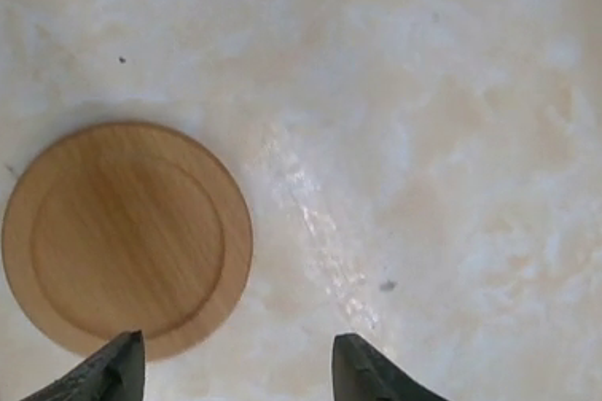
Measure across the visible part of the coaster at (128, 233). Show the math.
Physical span ≈ 8.9 cm
Edges: (2, 241), (250, 241)
Apparent span = 250 - 2 = 248 px
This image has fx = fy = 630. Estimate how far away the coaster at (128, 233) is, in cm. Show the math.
Distance = focal length · physical span / apparent span = 630 · 8.9 / 248 = 22.6 cm
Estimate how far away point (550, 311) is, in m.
0.269
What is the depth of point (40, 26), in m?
0.213
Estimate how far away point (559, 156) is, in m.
0.255
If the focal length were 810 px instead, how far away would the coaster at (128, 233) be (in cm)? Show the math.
Distance = focal length · physical span / apparent span = 810 · 8.9 / 248 = 29.1 cm
